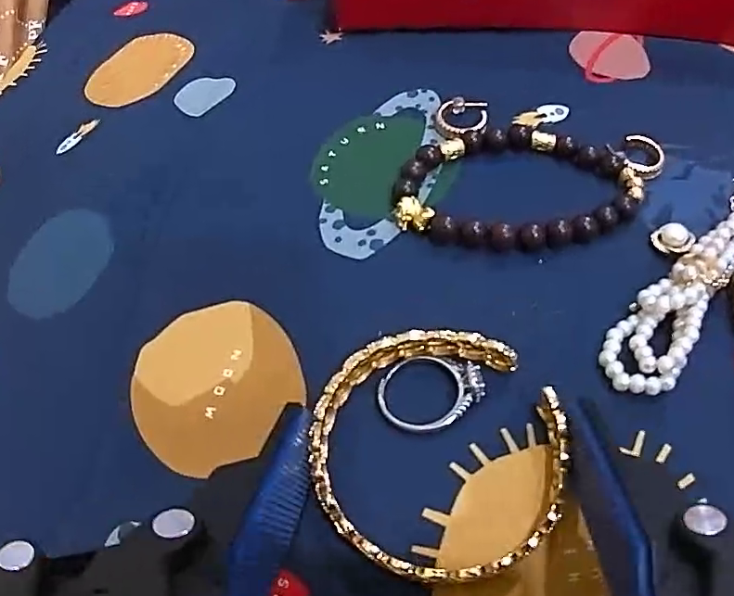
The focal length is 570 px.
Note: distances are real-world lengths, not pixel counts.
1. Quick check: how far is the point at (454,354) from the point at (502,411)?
1.8 centimetres.
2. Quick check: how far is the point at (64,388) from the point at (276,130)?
10.9 centimetres.
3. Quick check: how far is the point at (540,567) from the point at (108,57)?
26.4 centimetres.
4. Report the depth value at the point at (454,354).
13.5 centimetres.
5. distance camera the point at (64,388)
13.8 centimetres.
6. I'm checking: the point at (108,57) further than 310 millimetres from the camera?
Nope.
